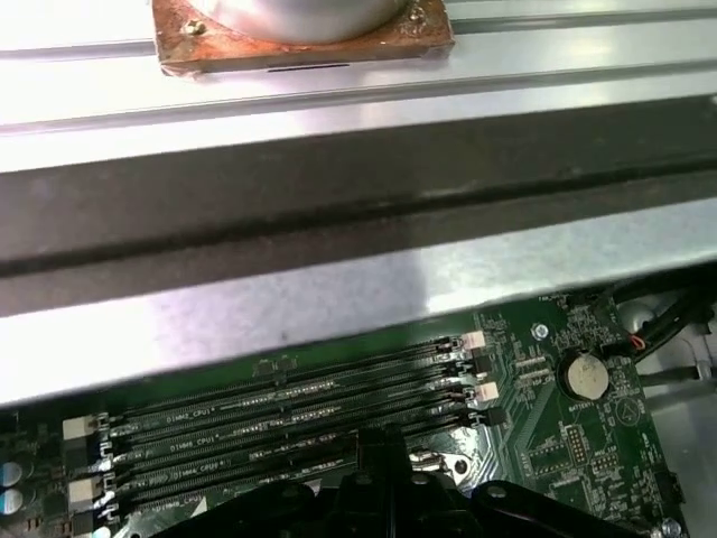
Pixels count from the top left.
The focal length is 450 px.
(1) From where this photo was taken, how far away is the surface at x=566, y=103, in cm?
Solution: 25.9 centimetres
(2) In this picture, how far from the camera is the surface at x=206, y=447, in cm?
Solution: 16.8 centimetres
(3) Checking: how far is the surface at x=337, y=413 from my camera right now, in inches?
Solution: 7.0 inches
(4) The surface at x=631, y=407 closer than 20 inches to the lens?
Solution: Yes
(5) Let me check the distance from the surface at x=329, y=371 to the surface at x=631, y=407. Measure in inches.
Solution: 5.5 inches
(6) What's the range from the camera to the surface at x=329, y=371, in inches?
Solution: 7.2 inches
